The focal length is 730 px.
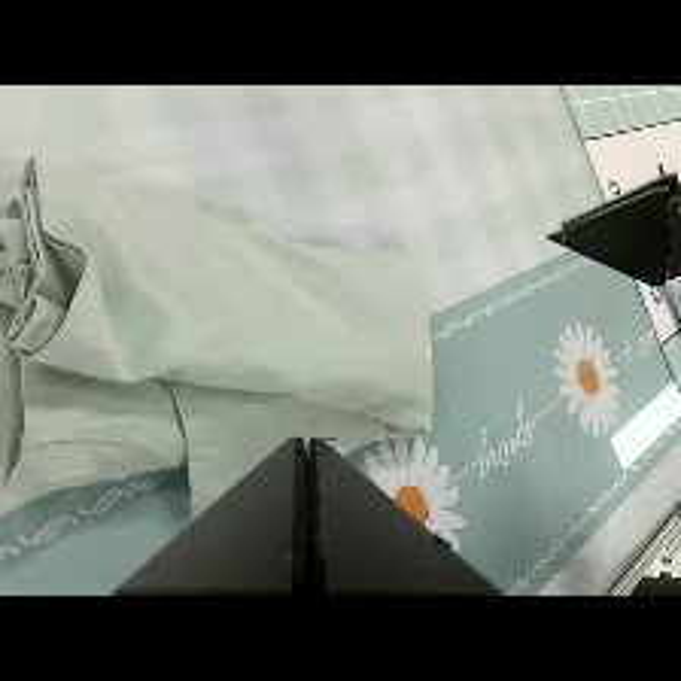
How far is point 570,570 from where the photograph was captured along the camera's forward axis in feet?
2.213

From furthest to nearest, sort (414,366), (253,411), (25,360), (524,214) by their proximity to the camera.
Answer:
(524,214), (414,366), (253,411), (25,360)

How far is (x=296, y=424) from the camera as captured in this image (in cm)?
51.9

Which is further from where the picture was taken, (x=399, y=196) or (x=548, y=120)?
(x=548, y=120)

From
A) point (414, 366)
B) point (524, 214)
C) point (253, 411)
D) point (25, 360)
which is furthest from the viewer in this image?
point (524, 214)

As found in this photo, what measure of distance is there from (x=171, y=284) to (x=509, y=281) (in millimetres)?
376

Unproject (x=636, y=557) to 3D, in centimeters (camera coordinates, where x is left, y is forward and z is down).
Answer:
(-32.7, 74.6, 21.1)

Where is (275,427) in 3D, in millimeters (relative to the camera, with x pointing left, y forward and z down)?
(29, 507, 52)

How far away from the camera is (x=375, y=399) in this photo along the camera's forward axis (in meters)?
0.572

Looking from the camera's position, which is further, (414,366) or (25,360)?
(414,366)

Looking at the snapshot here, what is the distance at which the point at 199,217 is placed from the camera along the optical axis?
0.508m

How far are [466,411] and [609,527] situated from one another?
22.5cm

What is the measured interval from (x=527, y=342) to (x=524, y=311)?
32mm

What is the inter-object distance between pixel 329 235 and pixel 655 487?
48.8cm

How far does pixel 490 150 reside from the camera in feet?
2.479

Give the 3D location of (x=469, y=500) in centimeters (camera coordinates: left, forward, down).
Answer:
(-12.8, 61.3, 12.4)

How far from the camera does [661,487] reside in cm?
81.2

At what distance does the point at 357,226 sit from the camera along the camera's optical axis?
0.605m

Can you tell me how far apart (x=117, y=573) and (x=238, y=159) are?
11.92 inches

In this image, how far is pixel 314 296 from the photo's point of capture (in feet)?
1.828

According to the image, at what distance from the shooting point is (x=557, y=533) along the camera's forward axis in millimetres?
677

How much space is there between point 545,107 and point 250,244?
19.25 inches

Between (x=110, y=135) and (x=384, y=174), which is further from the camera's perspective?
(x=384, y=174)
